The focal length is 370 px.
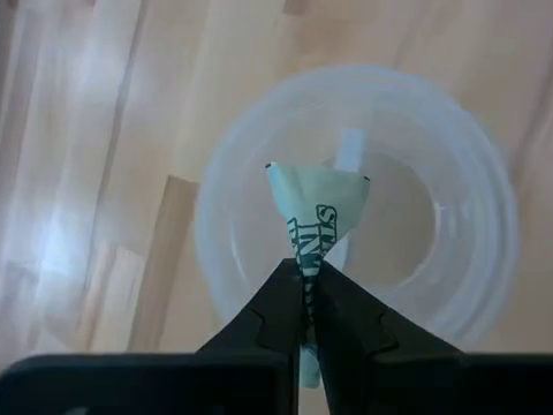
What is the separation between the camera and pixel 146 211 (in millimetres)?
221

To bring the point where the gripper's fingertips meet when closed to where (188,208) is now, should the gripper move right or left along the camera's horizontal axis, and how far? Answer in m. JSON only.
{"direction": "left", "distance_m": 0.058}

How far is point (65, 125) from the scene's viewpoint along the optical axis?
0.246 meters

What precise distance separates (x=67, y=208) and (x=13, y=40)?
131 millimetres

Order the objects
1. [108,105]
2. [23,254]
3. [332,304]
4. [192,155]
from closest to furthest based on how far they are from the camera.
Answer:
[332,304]
[192,155]
[108,105]
[23,254]

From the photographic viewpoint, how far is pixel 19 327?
269mm

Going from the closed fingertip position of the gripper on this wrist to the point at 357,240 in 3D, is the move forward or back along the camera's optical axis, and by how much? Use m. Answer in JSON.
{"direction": "forward", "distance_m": 0.062}

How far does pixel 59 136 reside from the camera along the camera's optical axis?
248 millimetres

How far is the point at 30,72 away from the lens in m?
0.258

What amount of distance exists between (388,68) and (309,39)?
4.1 centimetres

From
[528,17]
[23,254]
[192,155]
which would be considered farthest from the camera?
[23,254]

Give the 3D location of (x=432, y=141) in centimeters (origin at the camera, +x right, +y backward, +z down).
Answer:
(6.7, -16.0, -2.8)

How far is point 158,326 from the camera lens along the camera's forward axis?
21.9 cm

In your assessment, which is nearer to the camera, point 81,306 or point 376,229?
point 376,229

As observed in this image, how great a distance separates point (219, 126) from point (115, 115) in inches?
2.96

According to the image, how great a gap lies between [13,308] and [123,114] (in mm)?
173

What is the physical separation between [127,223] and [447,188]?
178 mm

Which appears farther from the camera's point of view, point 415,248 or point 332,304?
point 415,248

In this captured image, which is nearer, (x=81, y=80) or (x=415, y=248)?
(x=415, y=248)

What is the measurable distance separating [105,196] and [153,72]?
8.2cm

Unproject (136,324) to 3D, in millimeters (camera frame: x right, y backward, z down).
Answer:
(-86, -226, 72)

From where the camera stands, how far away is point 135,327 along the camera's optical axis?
226mm

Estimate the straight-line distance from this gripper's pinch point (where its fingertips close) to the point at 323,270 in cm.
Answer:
1.4

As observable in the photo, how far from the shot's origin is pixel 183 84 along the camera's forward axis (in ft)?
0.684

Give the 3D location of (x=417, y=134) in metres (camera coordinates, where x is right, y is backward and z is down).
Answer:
(0.061, -0.162, -0.032)

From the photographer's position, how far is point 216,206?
0.476ft

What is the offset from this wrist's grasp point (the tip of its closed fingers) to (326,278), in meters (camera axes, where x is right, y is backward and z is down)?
(0.004, 0.018, -0.003)
